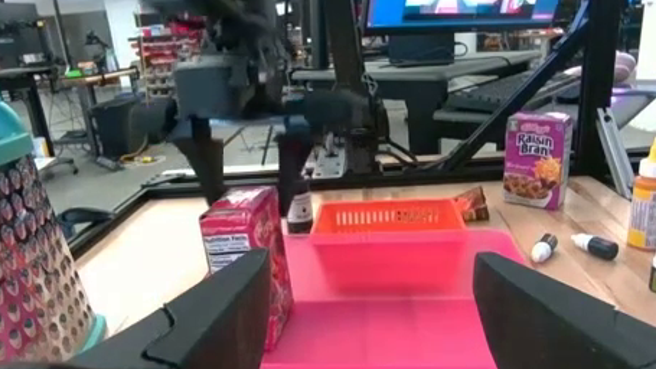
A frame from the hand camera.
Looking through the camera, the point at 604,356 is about 63 mm away.
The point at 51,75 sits 3894 mm from the camera.
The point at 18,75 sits 3578 mm from the camera.
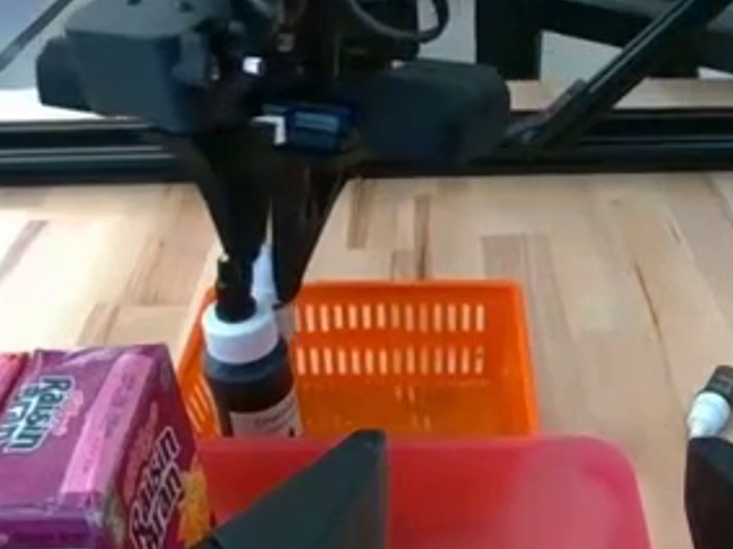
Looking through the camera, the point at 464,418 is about 408 mm away.
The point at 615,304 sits 480 mm from the camera.
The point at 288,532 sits 76 mm from the camera.
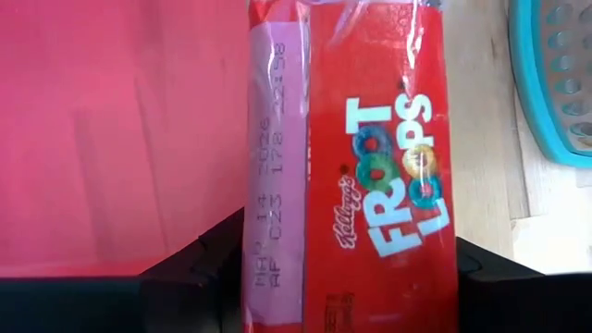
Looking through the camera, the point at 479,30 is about 183 mm away.
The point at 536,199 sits 189 mm from the camera.
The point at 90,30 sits 185 mm from the camera.
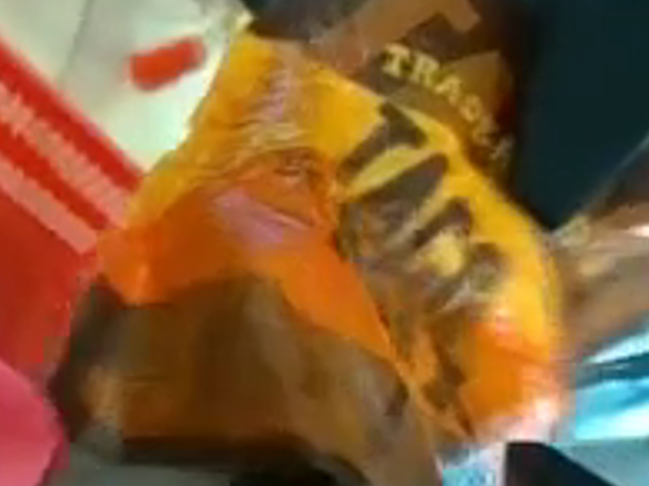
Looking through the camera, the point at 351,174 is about 139 mm away.
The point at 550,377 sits 141 mm from the camera.
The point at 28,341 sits 430 mm from the camera.
